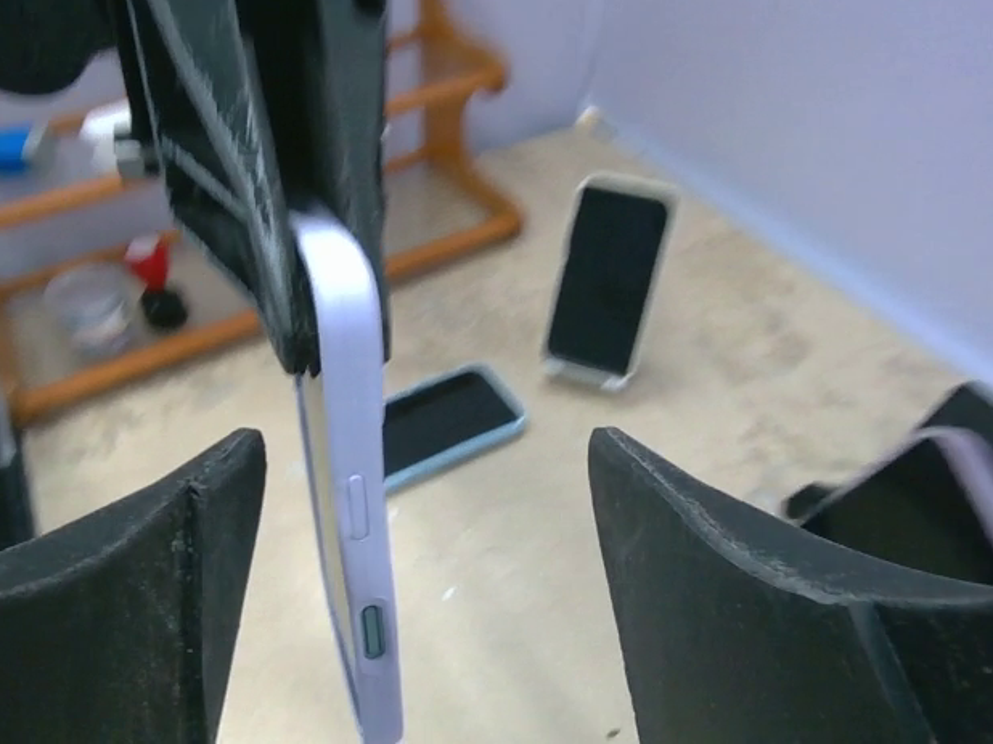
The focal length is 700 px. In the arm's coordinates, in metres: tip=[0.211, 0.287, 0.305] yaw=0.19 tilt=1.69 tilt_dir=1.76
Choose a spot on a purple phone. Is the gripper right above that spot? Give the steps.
Purple phone: pixel (929, 511)
Spot straight below the gripper: below the picture
Gap right in the picture ≈ 0.182 m
Gap up in the picture ≈ 0.051 m
Picture right, in the arm's axes = (cos(yaw), sin(yaw)) = (cos(0.19), sin(0.19)) = (0.982, 0.189)
Picture up, in the arm's axes = (-sin(yaw), cos(yaw)) = (-0.189, 0.982)
Move = gap right * picture right + gap up * picture up = 0.182 * (0.982, 0.189) + 0.051 * (-0.189, 0.982) = (0.169, 0.084) m
Goal = tip + move = (0.211, 0.287) + (0.169, 0.084) = (0.380, 0.371) m
Distance to move = sqrt(0.169^2 + 0.084^2) = 0.189 m
Lined up (within 0.02 m)? 0.189 >= 0.02, so no
